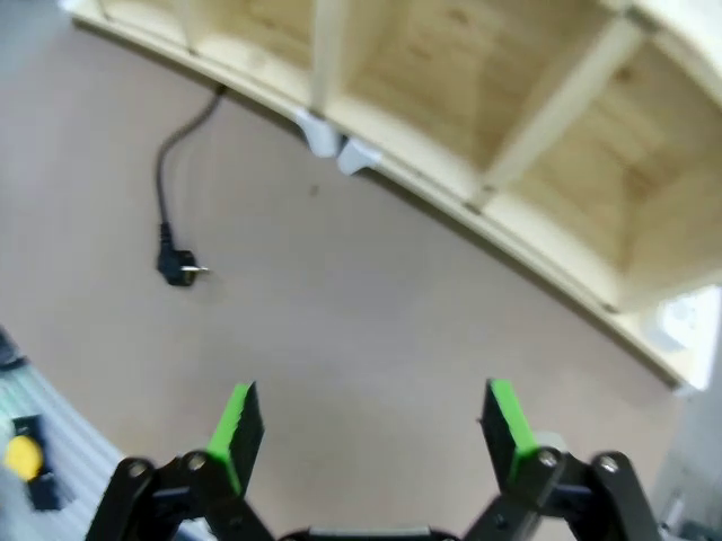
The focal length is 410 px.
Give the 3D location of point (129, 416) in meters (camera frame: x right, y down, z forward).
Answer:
(-0.237, 0.140, 0.353)

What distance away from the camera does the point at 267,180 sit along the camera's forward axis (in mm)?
438

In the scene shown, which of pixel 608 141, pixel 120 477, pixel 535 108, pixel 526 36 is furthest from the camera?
pixel 608 141

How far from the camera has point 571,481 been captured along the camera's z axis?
84 millimetres

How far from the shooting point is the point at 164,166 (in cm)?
42.6

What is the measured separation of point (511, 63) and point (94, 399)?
592mm

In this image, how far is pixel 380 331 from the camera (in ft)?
1.354

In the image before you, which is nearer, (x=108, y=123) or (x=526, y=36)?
(x=526, y=36)

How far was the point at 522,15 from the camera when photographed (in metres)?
0.341

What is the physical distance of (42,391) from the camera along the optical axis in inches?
18.03

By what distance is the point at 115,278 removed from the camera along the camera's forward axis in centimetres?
38.6

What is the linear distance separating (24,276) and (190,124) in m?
0.279

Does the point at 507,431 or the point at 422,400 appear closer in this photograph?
the point at 507,431

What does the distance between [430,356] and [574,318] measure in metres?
0.193

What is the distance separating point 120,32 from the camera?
1.414ft

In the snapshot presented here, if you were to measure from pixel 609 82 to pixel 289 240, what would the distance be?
1.279 feet

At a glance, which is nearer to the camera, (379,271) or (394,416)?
(394,416)

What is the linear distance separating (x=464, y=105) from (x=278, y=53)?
218mm

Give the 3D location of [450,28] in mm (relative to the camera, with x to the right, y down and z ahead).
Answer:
(104, -293, 407)

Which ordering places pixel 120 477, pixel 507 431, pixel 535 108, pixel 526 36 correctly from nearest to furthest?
pixel 120 477 → pixel 507 431 → pixel 535 108 → pixel 526 36

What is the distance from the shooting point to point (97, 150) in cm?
42.0

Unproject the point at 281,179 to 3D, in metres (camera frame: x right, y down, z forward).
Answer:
(-0.090, -0.111, 0.441)

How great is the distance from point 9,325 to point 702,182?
786 mm
